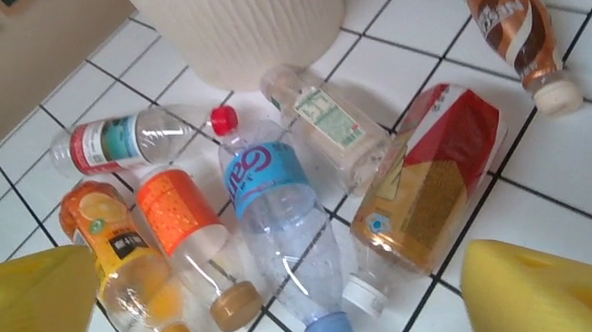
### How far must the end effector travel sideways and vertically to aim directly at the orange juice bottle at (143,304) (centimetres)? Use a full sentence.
For a straight-on approach to the orange juice bottle at (143,304), shift the end effector 10.8 centimetres left and 23.8 centimetres down.

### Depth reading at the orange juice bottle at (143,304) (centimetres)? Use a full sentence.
From where the picture was taken, the orange juice bottle at (143,304) is about 36.2 centimetres away.

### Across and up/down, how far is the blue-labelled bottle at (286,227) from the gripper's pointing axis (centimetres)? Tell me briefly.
You'd move 1.2 centimetres right and 16.2 centimetres down.

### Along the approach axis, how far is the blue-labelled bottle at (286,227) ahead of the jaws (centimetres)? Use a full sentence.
Moving straight along its axis, the tool tip reaches the level of the blue-labelled bottle at (286,227) after 19.2 centimetres.

